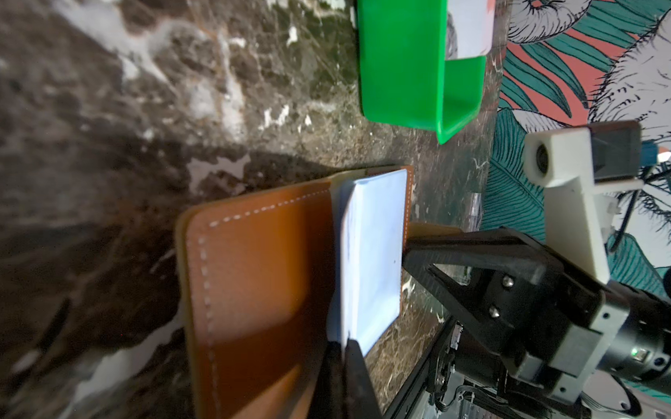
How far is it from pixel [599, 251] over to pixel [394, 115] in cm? 14.1
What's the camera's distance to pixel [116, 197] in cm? 5.9
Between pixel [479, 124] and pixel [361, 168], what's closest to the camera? pixel [361, 168]
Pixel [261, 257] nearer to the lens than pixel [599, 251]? Yes.
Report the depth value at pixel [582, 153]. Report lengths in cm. 14.5
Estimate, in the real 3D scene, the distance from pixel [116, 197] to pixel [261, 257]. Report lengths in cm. 3.4
